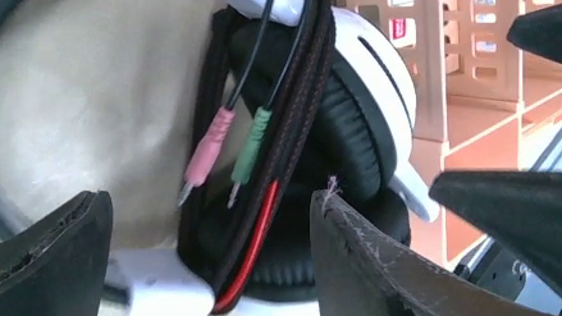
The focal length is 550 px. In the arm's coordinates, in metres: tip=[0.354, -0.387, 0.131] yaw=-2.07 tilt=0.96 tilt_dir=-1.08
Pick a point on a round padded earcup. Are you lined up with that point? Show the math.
Round padded earcup: pixel (348, 152)
Going straight down, the gripper lands at: (54, 151)
Offset right in the picture ~ 0.090 m
Offset up in the picture ~ 0.001 m
Picture right, in the arm's axes = (cos(yaw), sin(yaw)) = (cos(-2.07), sin(-2.07)) = (-0.479, -0.878)
Picture up, in the arm's axes = (-sin(yaw), cos(yaw)) = (0.878, -0.479)
Move = offset right * picture right + offset up * picture up = 0.090 * (-0.479, -0.878) + 0.001 * (0.878, -0.479) = (-0.042, -0.079) m
Target = tip + move = (0.354, -0.387) + (-0.042, -0.079) = (0.312, -0.466) m
Length of the move = sqrt((-0.042)**2 + (-0.079)**2) = 0.089 m
Lined up (within 0.02 m)? 0.089 >= 0.02, so no
